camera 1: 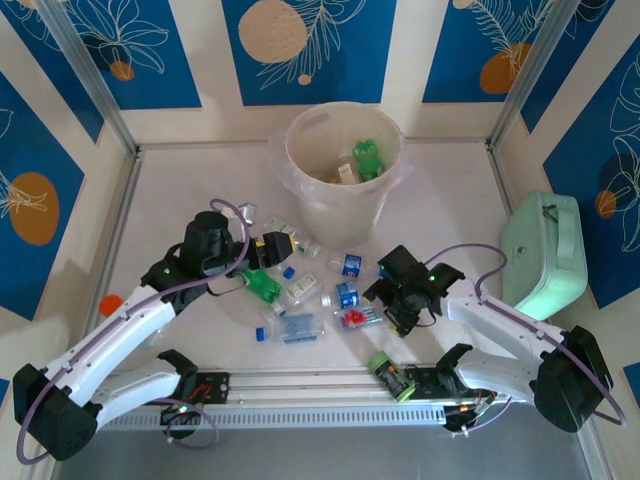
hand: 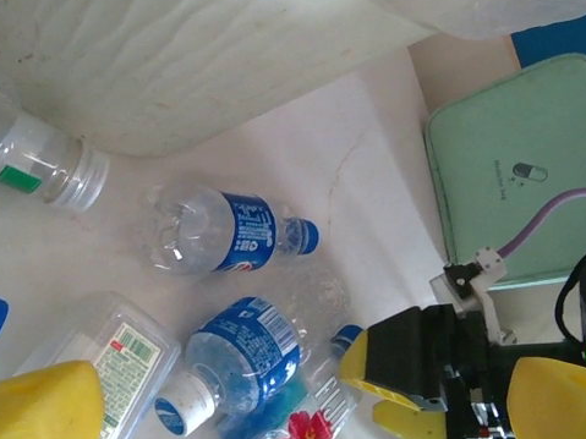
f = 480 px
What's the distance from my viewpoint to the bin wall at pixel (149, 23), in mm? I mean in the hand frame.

202 mm.

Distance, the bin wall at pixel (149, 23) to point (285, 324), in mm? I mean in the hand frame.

200 mm.

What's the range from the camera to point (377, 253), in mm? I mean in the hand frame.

524 mm.

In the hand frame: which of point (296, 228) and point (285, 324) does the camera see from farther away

Point (296, 228).

